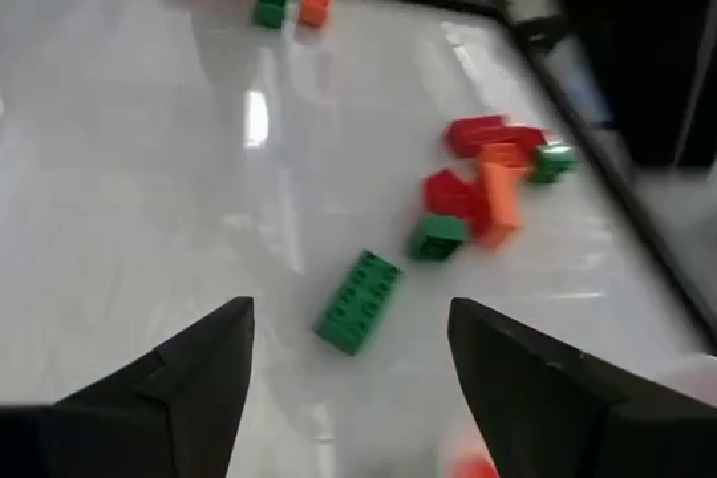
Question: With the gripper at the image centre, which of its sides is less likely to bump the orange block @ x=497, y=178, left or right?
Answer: left

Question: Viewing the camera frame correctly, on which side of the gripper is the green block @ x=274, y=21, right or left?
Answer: left

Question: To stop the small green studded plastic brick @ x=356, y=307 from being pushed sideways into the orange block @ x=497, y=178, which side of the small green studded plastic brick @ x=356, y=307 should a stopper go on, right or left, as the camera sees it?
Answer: right

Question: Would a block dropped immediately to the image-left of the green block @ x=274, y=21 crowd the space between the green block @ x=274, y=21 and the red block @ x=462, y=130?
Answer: no

